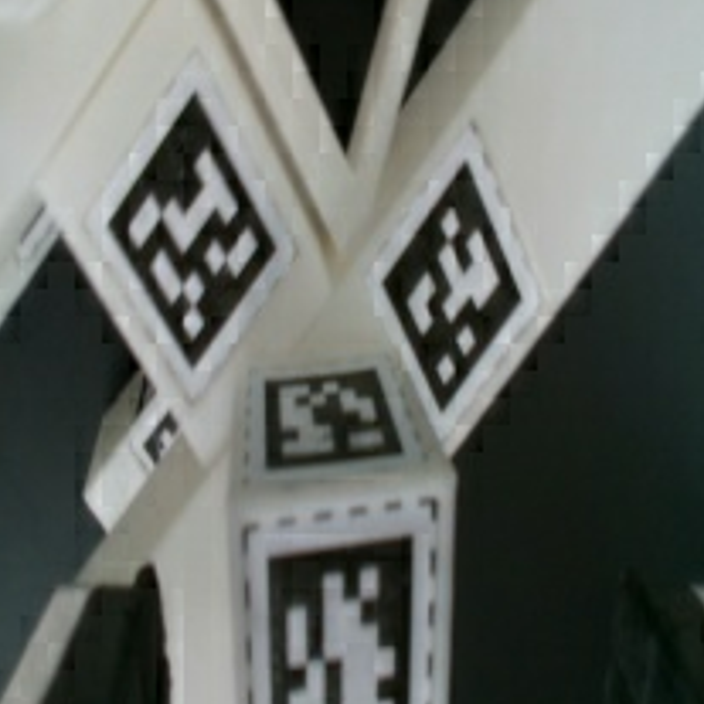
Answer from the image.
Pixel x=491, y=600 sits 22 centimeters from the camera.
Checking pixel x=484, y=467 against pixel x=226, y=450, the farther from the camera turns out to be pixel x=484, y=467.
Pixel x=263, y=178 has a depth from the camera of 9 centimeters.
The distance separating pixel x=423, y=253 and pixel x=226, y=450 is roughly 4 centimeters.
